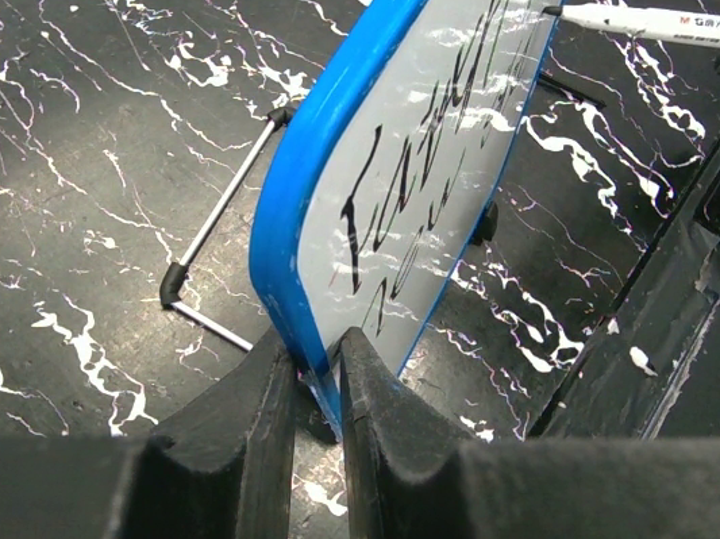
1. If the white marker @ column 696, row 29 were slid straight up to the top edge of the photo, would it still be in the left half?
no
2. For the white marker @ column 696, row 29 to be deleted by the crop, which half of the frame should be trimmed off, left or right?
right
